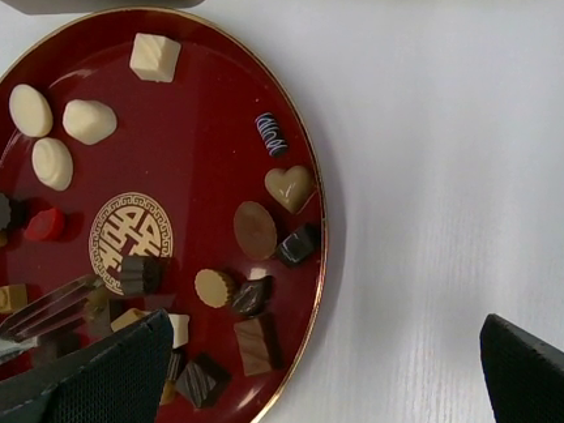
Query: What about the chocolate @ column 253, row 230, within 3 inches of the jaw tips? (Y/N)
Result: N
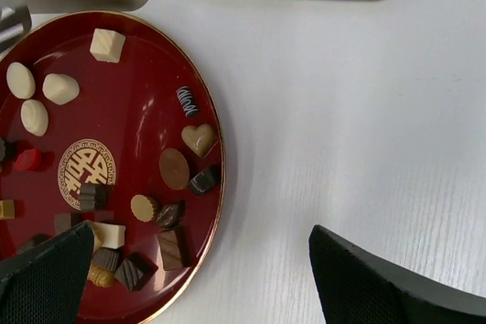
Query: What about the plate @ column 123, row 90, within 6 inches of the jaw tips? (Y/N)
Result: N
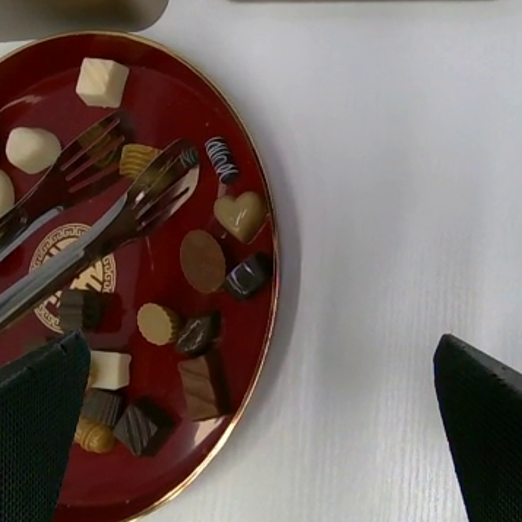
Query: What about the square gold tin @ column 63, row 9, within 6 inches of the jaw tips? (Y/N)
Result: N
